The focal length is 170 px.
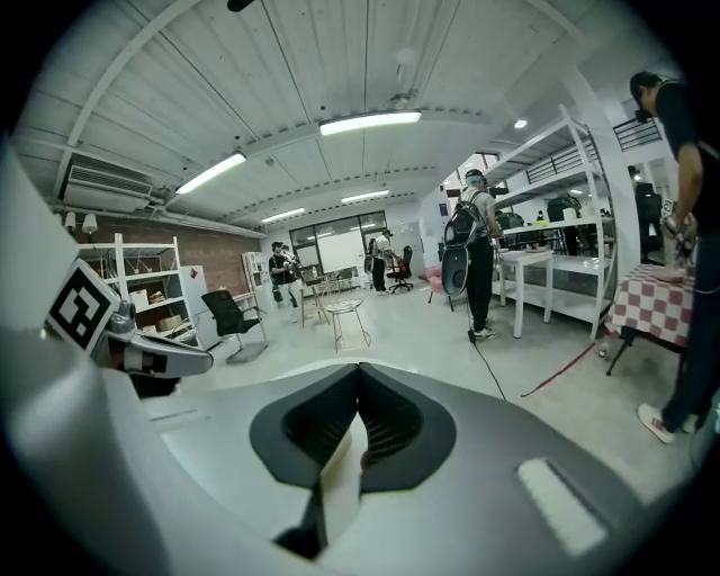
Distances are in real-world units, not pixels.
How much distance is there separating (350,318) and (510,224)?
8.797ft

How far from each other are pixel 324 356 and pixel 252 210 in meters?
3.696

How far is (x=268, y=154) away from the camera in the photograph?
6.640ft

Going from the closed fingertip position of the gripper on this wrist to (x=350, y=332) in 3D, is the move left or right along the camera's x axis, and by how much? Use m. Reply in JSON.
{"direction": "left", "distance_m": 0.136}

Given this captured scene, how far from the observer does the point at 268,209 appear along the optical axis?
12.387 feet

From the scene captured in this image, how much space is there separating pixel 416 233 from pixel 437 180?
1536mm

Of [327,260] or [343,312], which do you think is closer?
[343,312]

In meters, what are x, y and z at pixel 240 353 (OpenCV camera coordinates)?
(-1.677, 1.045, 1.963)

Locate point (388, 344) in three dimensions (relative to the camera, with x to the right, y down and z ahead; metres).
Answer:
(0.299, 0.714, 1.754)

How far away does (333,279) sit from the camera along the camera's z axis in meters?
4.555

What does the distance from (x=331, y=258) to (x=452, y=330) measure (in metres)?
3.524

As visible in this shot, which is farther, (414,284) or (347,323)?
(414,284)

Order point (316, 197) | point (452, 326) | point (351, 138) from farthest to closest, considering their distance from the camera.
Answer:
point (316, 197)
point (351, 138)
point (452, 326)

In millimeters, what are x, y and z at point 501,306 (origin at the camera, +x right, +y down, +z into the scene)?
(1844, 367, 1855)

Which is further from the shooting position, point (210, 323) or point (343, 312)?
point (210, 323)

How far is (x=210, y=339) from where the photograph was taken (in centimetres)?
225.9

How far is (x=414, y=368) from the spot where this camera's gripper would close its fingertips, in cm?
144.3

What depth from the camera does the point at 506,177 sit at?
183.7 centimetres

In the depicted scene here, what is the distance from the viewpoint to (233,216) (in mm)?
3472

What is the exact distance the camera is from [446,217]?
4704 mm

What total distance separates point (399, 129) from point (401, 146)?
47.7 cm

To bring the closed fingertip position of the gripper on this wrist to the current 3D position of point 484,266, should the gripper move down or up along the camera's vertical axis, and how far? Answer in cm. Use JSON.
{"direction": "up", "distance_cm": 16.4}

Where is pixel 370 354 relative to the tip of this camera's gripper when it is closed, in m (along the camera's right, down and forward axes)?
(0.106, 0.721, 1.532)

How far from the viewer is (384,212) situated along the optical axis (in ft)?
14.876

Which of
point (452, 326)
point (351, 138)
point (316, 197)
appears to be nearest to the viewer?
point (452, 326)

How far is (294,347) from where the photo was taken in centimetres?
205.9

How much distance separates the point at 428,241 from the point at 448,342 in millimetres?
3807
